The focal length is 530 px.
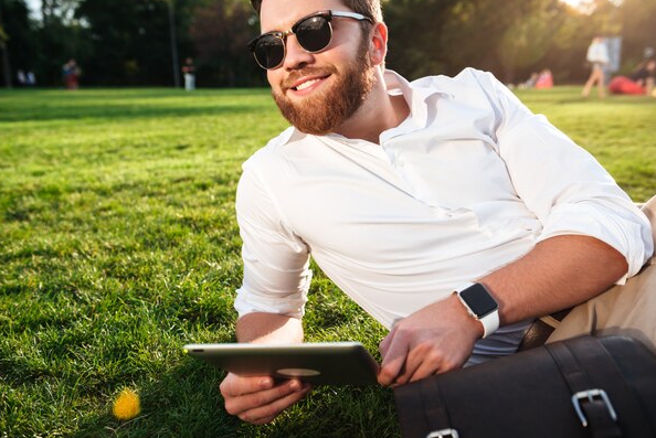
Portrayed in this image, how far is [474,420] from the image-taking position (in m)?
1.31

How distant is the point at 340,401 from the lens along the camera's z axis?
2250mm

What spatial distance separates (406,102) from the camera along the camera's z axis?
7.75ft

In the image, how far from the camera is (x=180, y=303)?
319 centimetres

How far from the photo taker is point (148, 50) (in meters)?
56.6

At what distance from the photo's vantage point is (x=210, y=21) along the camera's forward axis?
52.2 m

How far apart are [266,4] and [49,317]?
2148mm

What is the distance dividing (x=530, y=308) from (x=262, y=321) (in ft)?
3.35

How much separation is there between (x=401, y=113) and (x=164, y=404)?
166 centimetres

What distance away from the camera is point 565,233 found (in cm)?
167

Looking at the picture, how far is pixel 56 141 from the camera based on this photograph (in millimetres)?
9906

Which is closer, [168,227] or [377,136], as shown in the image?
[377,136]

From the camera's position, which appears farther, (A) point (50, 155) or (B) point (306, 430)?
(A) point (50, 155)

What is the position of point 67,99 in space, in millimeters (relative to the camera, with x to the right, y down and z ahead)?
(-11051, -5070, 22451)

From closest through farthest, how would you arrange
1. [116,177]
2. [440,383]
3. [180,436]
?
[440,383] < [180,436] < [116,177]

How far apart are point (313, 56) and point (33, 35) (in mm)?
60197

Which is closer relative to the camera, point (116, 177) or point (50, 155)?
point (116, 177)

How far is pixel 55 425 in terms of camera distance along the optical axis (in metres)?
2.17

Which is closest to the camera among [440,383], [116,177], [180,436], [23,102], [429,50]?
[440,383]

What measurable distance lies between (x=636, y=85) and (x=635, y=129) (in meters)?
15.2

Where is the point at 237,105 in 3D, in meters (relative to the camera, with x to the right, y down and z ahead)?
(-3.11, -3.93, 18.20)

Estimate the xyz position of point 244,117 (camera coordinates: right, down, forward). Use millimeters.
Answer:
(-2175, -2651, 13737)

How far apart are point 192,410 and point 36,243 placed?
2858mm
